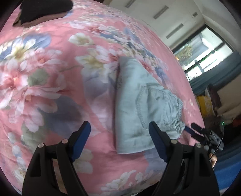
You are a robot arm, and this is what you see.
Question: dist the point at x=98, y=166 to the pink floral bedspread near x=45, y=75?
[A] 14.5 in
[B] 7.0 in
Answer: B

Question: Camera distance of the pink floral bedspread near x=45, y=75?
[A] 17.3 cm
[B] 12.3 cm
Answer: B

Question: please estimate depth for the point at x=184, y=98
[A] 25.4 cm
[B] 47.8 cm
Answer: B

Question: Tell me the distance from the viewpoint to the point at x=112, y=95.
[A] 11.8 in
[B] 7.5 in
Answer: B

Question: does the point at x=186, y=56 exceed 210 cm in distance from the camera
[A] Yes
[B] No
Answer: A

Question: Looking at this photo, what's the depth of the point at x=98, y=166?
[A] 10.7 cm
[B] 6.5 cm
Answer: A

